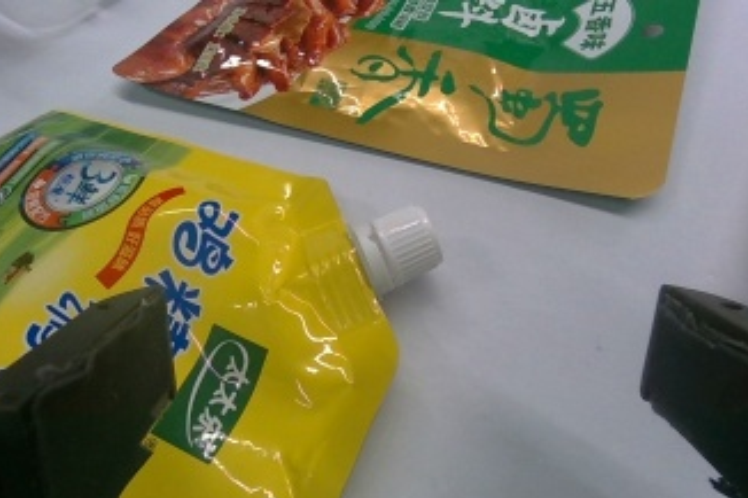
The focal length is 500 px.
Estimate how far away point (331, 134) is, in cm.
19.5
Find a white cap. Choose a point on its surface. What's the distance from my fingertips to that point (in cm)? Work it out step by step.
Where the fingertips would meet: pixel (403, 303), depth ≈ 11.2 cm
White cap: pixel (400, 253), depth ≈ 13.4 cm
Ahead = object depth − fingertip depth = 13.4 − 11.2 = 2.2 cm
Right of the fingertips ≈ 0.1 cm
Down from the fingertips ≈ -1.2 cm
Straight-line distance = √(ahead² + right² + down²) = √(2.2² + 0.1² + (-1.2)²) = 2.5 cm
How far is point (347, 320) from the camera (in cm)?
13.3
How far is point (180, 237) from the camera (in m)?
0.150
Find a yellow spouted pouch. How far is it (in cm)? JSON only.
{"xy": [86, 212], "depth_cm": 15.7}
